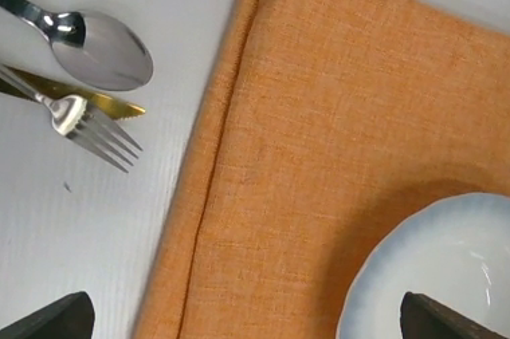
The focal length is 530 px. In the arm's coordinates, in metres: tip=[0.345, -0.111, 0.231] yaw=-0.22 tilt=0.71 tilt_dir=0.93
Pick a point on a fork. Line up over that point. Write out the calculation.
Fork: at (93, 136)
Where the gripper would land: (140, 193)
Error right in the picture ≈ -0.027 m
Error up in the picture ≈ 0.038 m
Picture right, in the arm's axes = (cos(yaw), sin(yaw)) = (cos(-0.22), sin(-0.22)) = (0.976, -0.218)
Picture up, in the arm's axes = (-sin(yaw), cos(yaw)) = (0.218, 0.976)
Move = error right × picture right + error up × picture up = -0.027 × (0.976, -0.218) + 0.038 × (0.218, 0.976) = (-0.018, 0.043) m
Target = tip + move = (0.345, -0.111) + (-0.018, 0.043) = (0.327, -0.068) m
Length of the move = √((-0.018)² + 0.043²) = 0.047 m
Lined up to begin with (within 0.02 m)? 0.047 ≥ 0.02, so no
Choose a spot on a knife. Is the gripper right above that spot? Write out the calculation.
Knife: at (74, 93)
Where the gripper would land: (140, 193)
Error right in the picture ≈ -0.036 m
Error up in the picture ≈ 0.064 m
Picture right, in the arm's axes = (cos(yaw), sin(yaw)) = (cos(-0.22), sin(-0.22)) = (0.976, -0.218)
Picture up, in the arm's axes = (-sin(yaw), cos(yaw)) = (0.218, 0.976)
Move = error right × picture right + error up × picture up = -0.036 × (0.976, -0.218) + 0.064 × (0.218, 0.976) = (-0.021, 0.070) m
Target = tip + move = (0.345, -0.111) + (-0.021, 0.070) = (0.324, -0.041) m
Length of the move = √((-0.021)² + 0.070²) = 0.073 m
Lined up (within 0.02 m)? 0.073 ≥ 0.02, so no
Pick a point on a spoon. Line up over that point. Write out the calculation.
Spoon: at (101, 48)
Where the gripper would land: (140, 193)
Error right in the picture ≈ -0.020 m
Error up in the picture ≈ 0.088 m
Picture right, in the arm's axes = (cos(yaw), sin(yaw)) = (cos(-0.22), sin(-0.22)) = (0.976, -0.218)
Picture up, in the arm's axes = (-sin(yaw), cos(yaw)) = (0.218, 0.976)
Move = error right × picture right + error up × picture up = -0.020 × (0.976, -0.218) + 0.088 × (0.218, 0.976) = (0.000, 0.090) m
Target = tip + move = (0.345, -0.111) + (0.000, 0.090) = (0.345, -0.021) m
Length of the move = √(0.000² + 0.090²) = 0.090 m
Lined up to begin with (within 0.02 m)? 0.090 ≥ 0.02, so no
